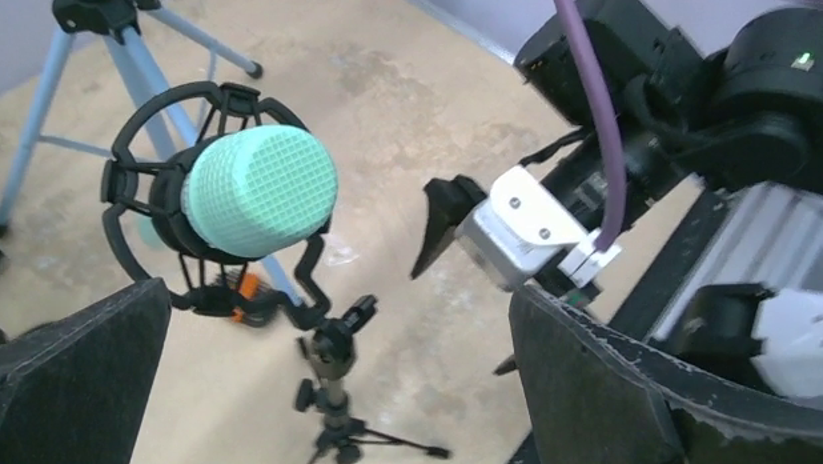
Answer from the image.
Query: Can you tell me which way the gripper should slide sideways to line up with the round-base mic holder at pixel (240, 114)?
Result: left
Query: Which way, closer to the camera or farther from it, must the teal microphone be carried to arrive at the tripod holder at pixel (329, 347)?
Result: farther
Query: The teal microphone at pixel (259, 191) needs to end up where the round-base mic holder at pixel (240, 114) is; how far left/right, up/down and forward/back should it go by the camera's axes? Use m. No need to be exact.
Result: 0.02 to the left, 0.03 up, 0.08 forward
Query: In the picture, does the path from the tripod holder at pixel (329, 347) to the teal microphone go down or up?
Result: up
